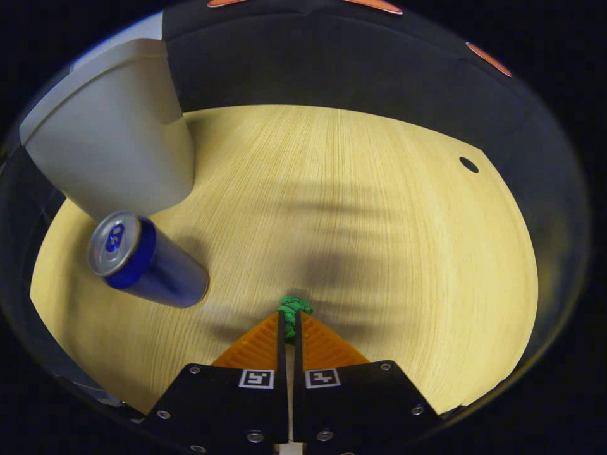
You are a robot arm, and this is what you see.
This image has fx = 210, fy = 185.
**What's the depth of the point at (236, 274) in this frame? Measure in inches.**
The camera is 7.5 inches from the point at (236, 274).

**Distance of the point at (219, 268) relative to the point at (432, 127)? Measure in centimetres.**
It comes to 59.3 centimetres.

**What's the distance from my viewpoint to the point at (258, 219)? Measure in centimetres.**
It's roughly 22.8 centimetres from the lens.

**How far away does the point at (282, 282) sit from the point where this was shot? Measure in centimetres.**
Depth: 18.7 centimetres.

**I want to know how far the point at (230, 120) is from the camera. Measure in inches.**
Approximately 15.1 inches.

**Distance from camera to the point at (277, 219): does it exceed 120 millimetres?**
yes

